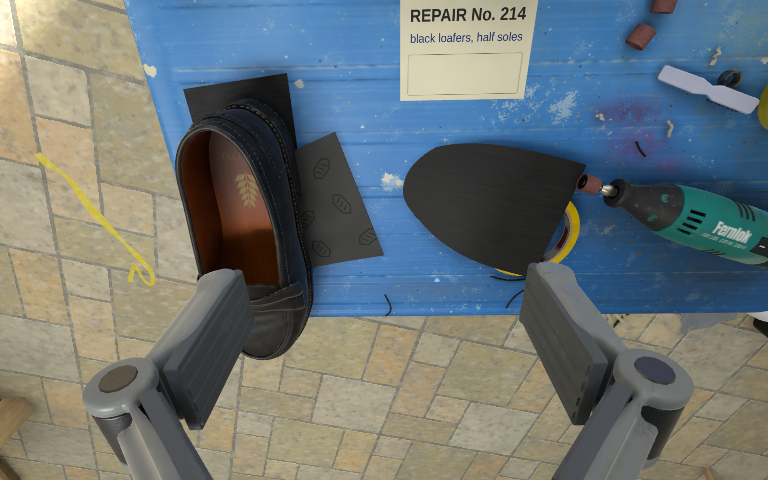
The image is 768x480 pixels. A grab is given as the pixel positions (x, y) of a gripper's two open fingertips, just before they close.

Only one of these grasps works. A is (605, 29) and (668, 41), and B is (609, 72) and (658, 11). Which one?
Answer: A

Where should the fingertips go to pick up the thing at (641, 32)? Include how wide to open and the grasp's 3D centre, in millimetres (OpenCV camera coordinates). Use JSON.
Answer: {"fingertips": [[618, 24], [655, 49]], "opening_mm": 37, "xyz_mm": [189, -151, 284]}

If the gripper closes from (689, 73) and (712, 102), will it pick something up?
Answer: No

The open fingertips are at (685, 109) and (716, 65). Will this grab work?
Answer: Yes

